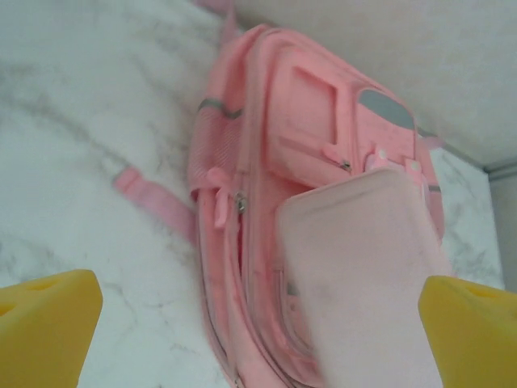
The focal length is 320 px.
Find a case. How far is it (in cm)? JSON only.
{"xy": [363, 267], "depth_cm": 21.7}
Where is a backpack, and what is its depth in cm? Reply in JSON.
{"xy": [308, 113], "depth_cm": 33.7}
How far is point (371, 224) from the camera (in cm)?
21.8
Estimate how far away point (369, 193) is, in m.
0.217
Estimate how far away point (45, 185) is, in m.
0.264
